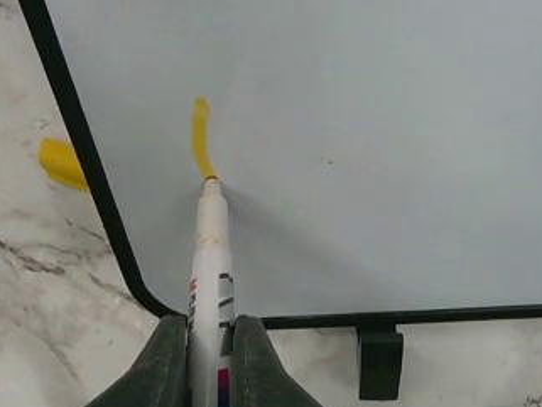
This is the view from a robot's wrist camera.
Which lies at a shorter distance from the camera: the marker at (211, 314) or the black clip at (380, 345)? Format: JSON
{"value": "marker"}
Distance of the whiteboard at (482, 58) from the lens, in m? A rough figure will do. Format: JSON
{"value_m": 0.15}
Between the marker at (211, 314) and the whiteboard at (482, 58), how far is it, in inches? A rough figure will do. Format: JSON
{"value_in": 3}
